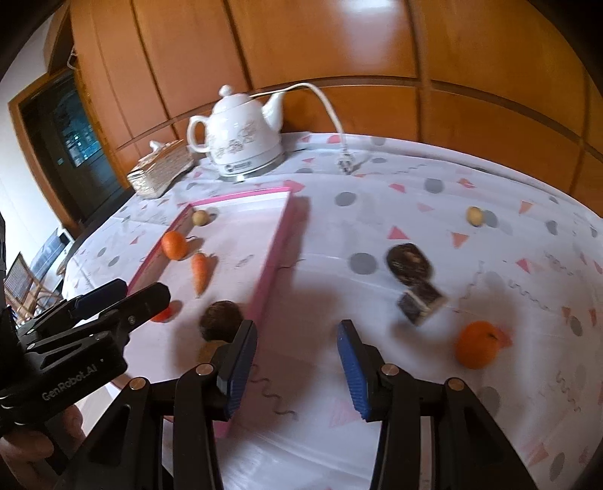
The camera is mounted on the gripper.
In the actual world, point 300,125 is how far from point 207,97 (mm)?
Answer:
Around 299 mm
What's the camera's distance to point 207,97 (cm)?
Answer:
Around 48.9 cm
